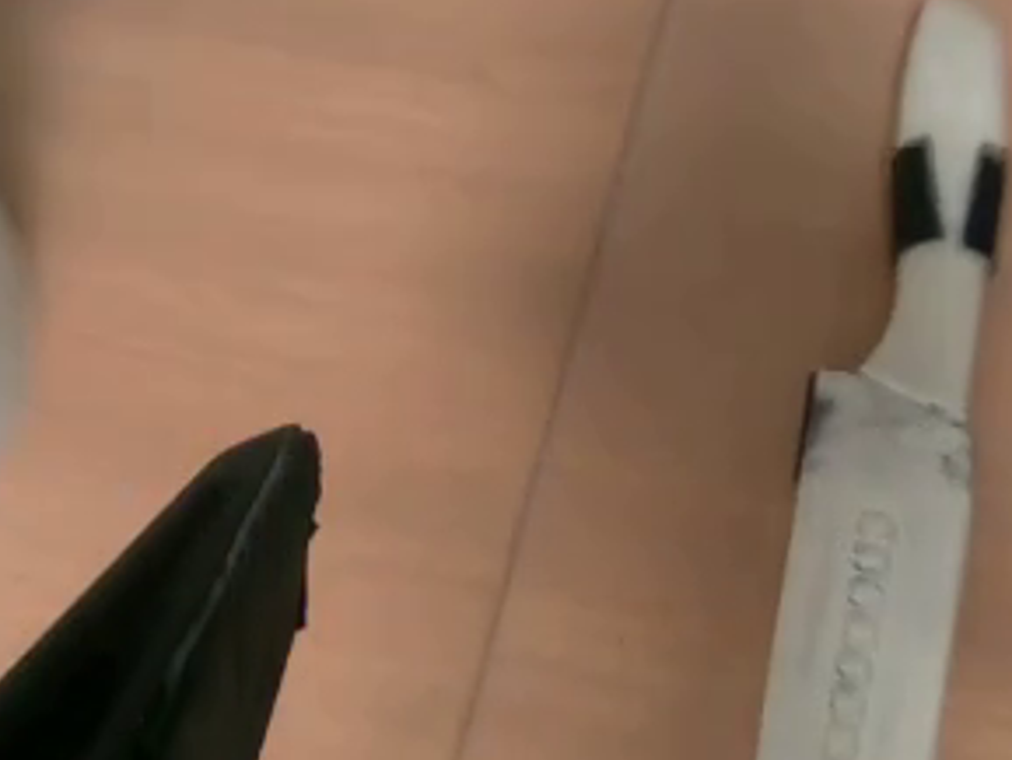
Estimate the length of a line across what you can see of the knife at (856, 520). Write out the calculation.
True size ≈ 4.4 cm
Edges: (795, 511), (968, 537)
Apparent size = √((968 - 795)² + (537 - 511)²) = 175 px
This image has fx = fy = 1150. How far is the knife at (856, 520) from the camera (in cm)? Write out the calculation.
Depth = focal length · true size / apparent size = 1150 · 4.4 / 175 = 28.9 cm
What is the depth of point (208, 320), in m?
0.324
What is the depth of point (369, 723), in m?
0.291
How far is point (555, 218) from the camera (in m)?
0.331
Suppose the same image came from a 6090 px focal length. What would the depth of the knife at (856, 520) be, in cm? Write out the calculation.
Depth = focal length · true size / apparent size = 6090 · 4.4 / 175 = 153.1 cm
